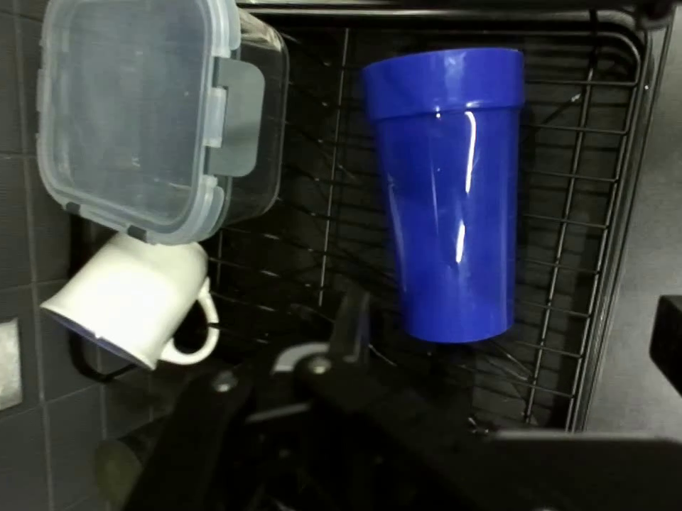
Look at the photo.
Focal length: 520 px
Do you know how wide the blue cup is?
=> Approximately 0.072 m
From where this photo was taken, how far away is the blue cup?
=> Approximately 0.274 m
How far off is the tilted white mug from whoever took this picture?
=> Approximately 0.383 m
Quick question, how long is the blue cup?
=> Approximately 0.152 m
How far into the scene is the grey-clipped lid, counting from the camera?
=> Approximately 0.313 m
